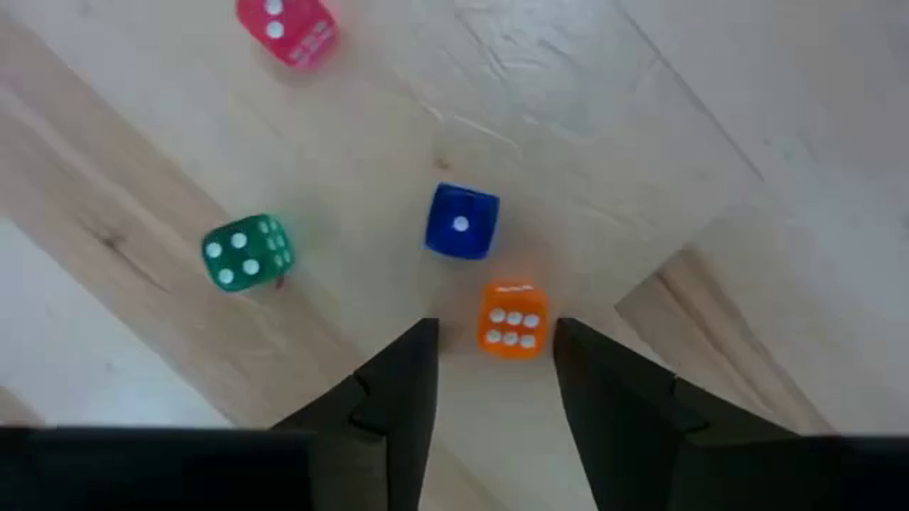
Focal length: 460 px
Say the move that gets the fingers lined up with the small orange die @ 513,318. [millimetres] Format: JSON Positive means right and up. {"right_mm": 2, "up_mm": 10}
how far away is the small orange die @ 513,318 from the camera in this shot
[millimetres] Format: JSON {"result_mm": 96}
